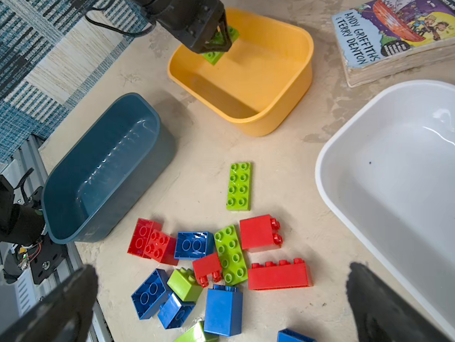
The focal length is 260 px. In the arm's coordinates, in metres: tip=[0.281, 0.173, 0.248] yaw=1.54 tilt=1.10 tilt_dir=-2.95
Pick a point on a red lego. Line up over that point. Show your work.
Red lego: at (271, 276)
Where the gripper would land: (314, 310)
Gap right in the picture ≈ -0.037 m
Gap up in the picture ≈ 0.029 m
Picture right, in the arm's axes = (cos(yaw), sin(yaw)) = (cos(1.54), sin(1.54)) = (0.031, 1.000)
Picture up, in the arm's axes = (-sin(yaw), cos(yaw)) = (-1.000, 0.031)
Move = gap right × picture right + gap up × picture up = -0.037 × (0.031, 1.000) + 0.029 × (-1.000, 0.031) = (-0.030, -0.036) m
Goal = tip + move = (0.281, 0.173) + (-0.030, -0.036) = (0.251, 0.137) m
Distance to move = √((-0.030)² + (-0.036)²) = 0.047 m
Lined up before moving (within 0.02 m)? 0.047 ≥ 0.02, so no
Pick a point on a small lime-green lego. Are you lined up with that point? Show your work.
Small lime-green lego: at (225, 236)
Where the gripper would land: (314, 310)
Gap right in the picture ≈ -0.097 m
Gap up in the picture ≈ 0.077 m
Picture right, in the arm's axes = (cos(yaw), sin(yaw)) = (cos(1.54), sin(1.54)) = (0.031, 1.000)
Picture up, in the arm's axes = (-sin(yaw), cos(yaw)) = (-1.000, 0.031)
Move = gap right × picture right + gap up × picture up = -0.097 × (0.031, 1.000) + 0.077 × (-1.000, 0.031) = (-0.080, -0.095) m
Goal = tip + move = (0.281, 0.173) + (-0.080, -0.095) = (0.201, 0.078) m
Distance to move = √((-0.080)² + (-0.095)²) = 0.124 m
Lined up (within 0.02 m)? 0.124 ≥ 0.02, so no
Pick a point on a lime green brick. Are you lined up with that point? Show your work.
Lime green brick: at (182, 283)
Where the gripper would land: (314, 310)
Gap right in the picture ≈ -0.149 m
Gap up in the picture ≈ 0.027 m
Picture right, in the arm's axes = (cos(yaw), sin(yaw)) = (cos(1.54), sin(1.54)) = (0.031, 1.000)
Picture up, in the arm's axes = (-sin(yaw), cos(yaw)) = (-1.000, 0.031)
Move = gap right × picture right + gap up × picture up = -0.149 × (0.031, 1.000) + 0.027 × (-1.000, 0.031) = (-0.032, -0.148) m
Goal = tip + move = (0.281, 0.173) + (-0.032, -0.148) = (0.249, 0.025) m
Distance to move = √((-0.032)² + (-0.148)²) = 0.151 m
Lined up (within 0.02 m)? 0.151 ≥ 0.02, so no
